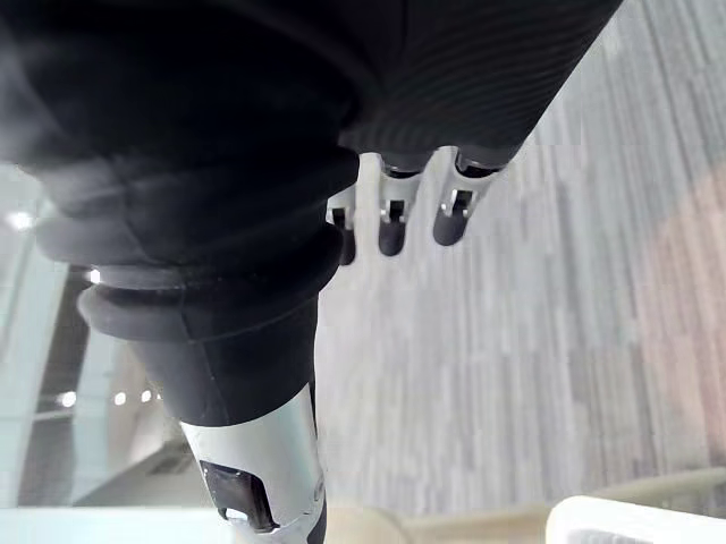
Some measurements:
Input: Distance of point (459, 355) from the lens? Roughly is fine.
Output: Estimated at 107 cm.
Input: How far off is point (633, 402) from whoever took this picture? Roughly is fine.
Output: 62 cm from the camera.
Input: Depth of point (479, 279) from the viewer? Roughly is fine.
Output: Close to 103 cm.
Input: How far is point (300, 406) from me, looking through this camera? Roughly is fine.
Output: Maybe 8 cm.
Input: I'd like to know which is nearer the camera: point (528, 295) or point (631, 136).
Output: Looks like point (631, 136).
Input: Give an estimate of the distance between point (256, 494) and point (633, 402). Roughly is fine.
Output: Roughly 76 cm in a straight line.
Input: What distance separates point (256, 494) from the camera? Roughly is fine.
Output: Depth: 8 cm.
